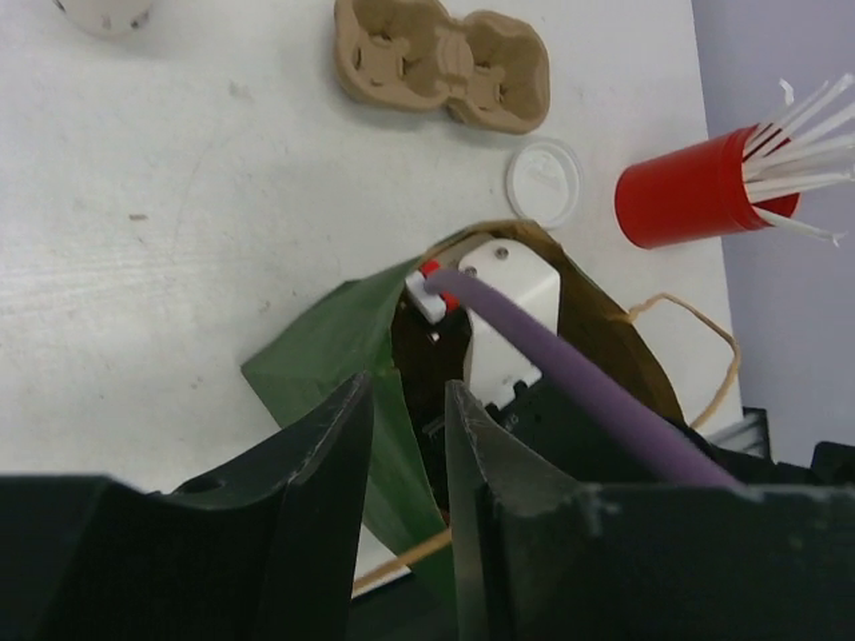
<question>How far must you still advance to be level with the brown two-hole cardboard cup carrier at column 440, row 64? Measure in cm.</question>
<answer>Around 37.7 centimeters</answer>
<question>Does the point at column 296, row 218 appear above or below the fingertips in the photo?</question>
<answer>Above</answer>
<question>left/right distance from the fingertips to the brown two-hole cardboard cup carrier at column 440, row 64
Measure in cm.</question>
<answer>1.2 centimeters right</answer>
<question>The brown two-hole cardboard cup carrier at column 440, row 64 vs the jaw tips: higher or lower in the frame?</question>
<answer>Higher</answer>
